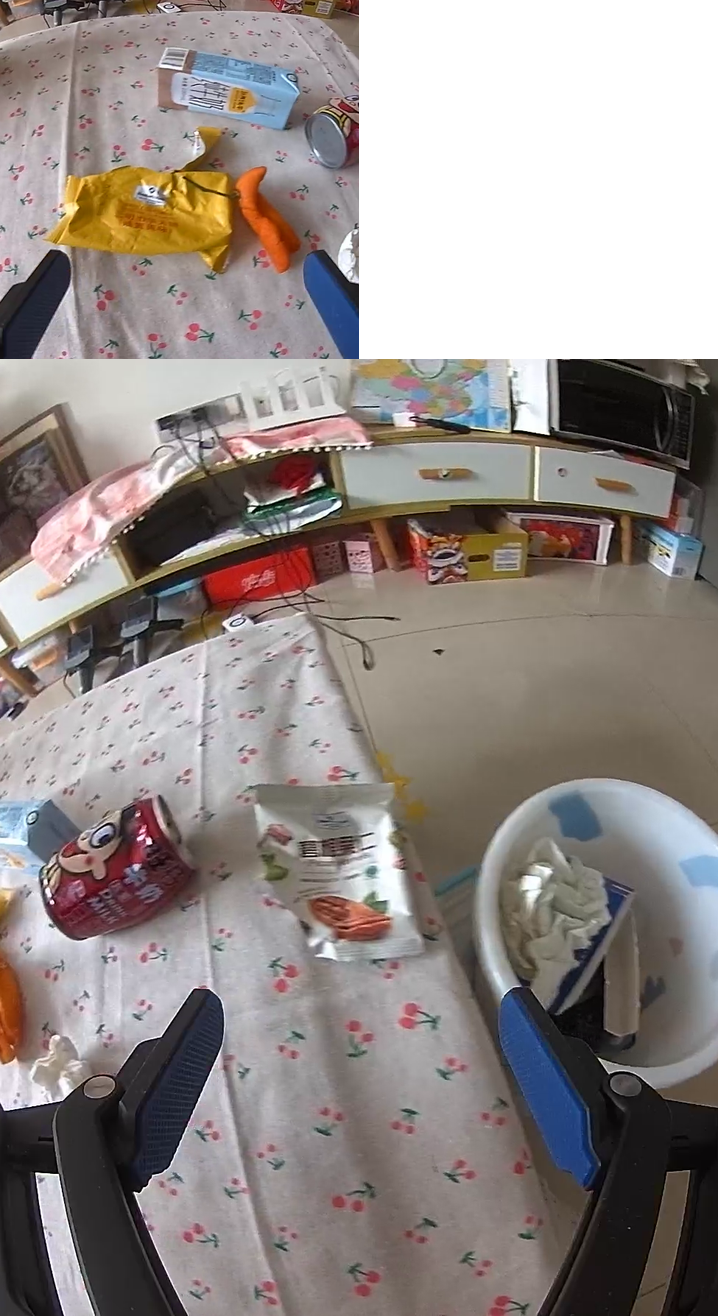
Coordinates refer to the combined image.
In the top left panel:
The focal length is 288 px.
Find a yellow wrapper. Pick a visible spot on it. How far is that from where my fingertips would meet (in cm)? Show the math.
Where the fingertips would meet: at (185, 248), depth ≈ 13.1 cm
Yellow wrapper: at (147, 216), depth ≈ 19.1 cm
Forward = object depth - fingertip depth = 19.1 - 13.1 = 6.0 cm
Right of the fingertips ≈ -2.6 cm
Down from the fingertips ≈ -0.6 cm
Straight-line distance = sqrt(forward^2 + right^2 + down^2) = sqrt(6.0^2 + (-2.6)^2 + (-0.6)^2) = 6.6 cm
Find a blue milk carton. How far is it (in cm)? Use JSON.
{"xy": [226, 88], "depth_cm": 22.7}
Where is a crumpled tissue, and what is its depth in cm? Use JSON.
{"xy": [357, 261], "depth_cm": 17.8}
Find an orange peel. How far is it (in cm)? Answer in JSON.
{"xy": [263, 219], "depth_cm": 18.8}
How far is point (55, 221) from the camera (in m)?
0.194
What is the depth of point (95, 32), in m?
0.320
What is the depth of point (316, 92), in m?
0.290
